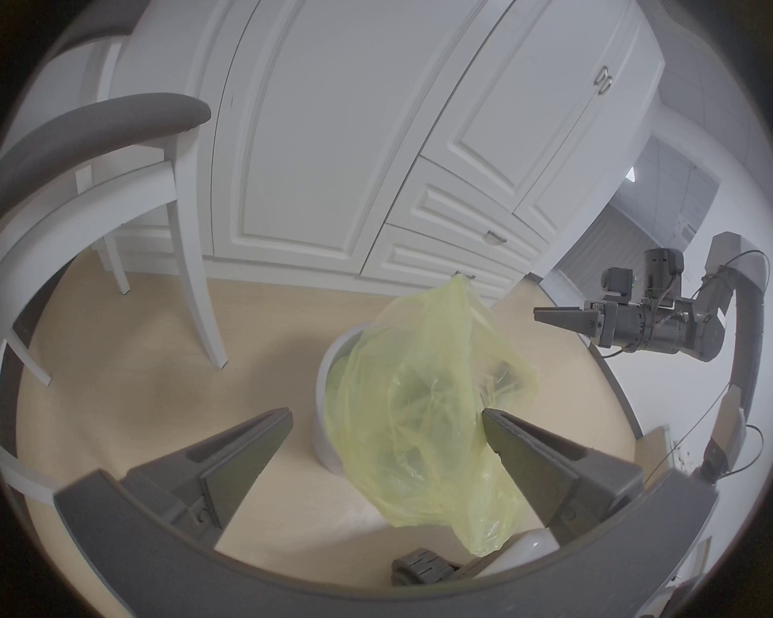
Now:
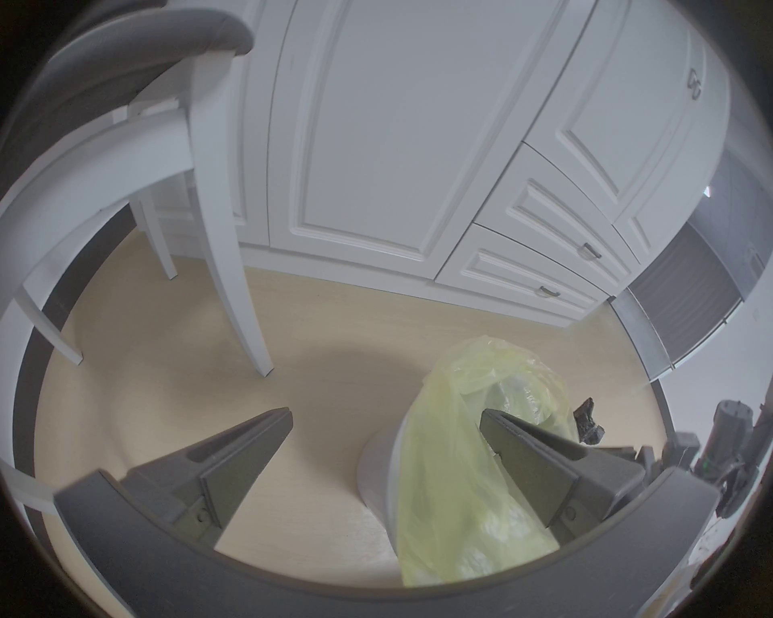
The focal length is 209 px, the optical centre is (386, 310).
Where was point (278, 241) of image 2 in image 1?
[221, 251]
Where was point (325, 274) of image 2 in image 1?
[265, 278]
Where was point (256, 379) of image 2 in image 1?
[213, 372]
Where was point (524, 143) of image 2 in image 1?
[420, 155]
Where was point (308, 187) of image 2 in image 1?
[246, 203]
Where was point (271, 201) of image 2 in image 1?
[215, 217]
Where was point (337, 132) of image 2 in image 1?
[269, 158]
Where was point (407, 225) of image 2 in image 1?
[330, 230]
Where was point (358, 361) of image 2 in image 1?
[300, 348]
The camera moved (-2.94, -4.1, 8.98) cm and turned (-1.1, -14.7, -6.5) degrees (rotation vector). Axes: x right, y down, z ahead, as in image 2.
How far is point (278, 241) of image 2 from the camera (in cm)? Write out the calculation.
In image 1: (221, 251)
Lens distortion: too large to triangulate
Depth ≈ 40.9 cm
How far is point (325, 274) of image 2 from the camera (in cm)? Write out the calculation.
In image 1: (265, 278)
Lens distortion: too large to triangulate
Depth ≈ 50.9 cm
